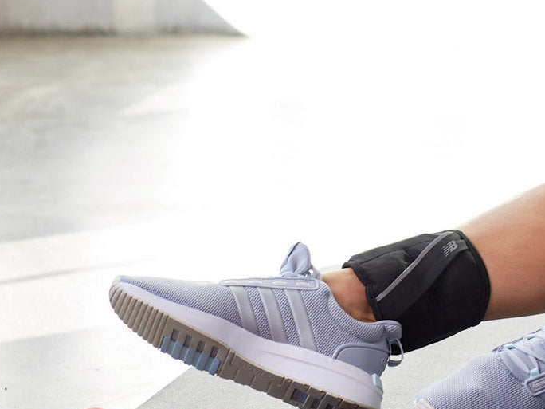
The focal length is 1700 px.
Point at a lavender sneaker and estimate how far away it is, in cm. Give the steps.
Position in the image: (268, 336)
Edge pixels: (109, 292), (397, 364)
Size in the image = sqrt((397 - 109)^2 + (364 - 292)^2) = 297 px
True size: about 28.3 cm
Distance from the camera = focal length * true size / size in the image = 1700 * 28.3 / 297 = 162.0 cm
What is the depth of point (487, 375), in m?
1.560
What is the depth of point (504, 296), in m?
1.660
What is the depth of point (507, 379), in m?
1.553
